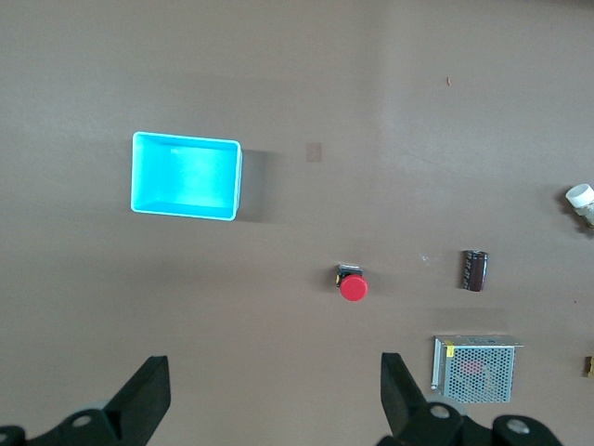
Q1. What's the distance from the claw tips to the red button in centimetres? Reply in plain English.
A1. It measures 35.6 cm.

